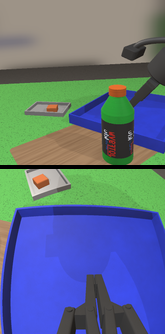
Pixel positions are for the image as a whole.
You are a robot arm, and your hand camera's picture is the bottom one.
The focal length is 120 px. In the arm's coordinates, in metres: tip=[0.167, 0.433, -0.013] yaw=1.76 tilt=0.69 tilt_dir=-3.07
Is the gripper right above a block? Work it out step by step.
Block: at (41, 181)
Where the gripper would land if lowered straight down: (91, 283)
Offset right in the image ≈ -0.095 m
Offset up in the image ≈ 0.190 m
Image right, in the arm's axes = (cos(yaw), sin(yaw)) = (cos(1.76), sin(1.76)) = (-0.188, 0.982)
Image up, in the arm's axes = (-sin(yaw), cos(yaw)) = (-0.982, -0.188)
Move = offset right * image right + offset up * image up = -0.095 * (-0.188, 0.982) + 0.190 * (-0.982, -0.188) = (-0.169, -0.129) m
Target = tip + move = (0.167, 0.433) + (-0.169, -0.129) = (-0.002, 0.304) m
Length of the move = sqrt((-0.169)^2 + (-0.129)^2) = 0.213 m
Lined up (within 0.02 m)? 0.213 >= 0.02, so no
